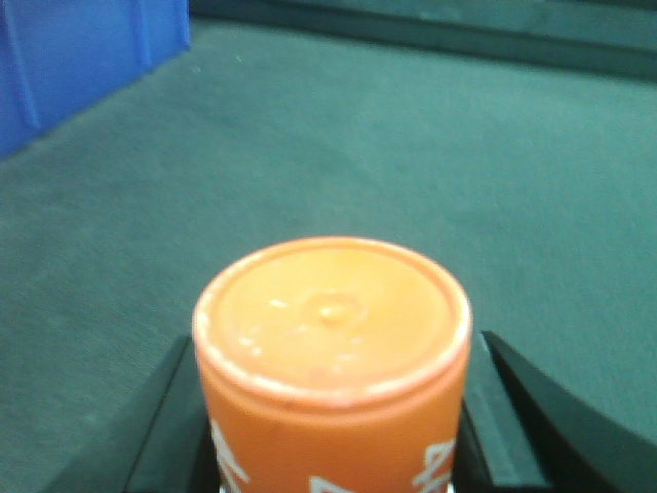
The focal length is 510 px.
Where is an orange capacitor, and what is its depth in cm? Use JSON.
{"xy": [331, 364], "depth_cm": 7.1}
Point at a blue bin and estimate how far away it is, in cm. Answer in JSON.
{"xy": [72, 62], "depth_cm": 48.8}
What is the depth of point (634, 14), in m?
0.706
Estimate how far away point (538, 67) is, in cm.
75.7
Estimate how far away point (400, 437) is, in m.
0.069
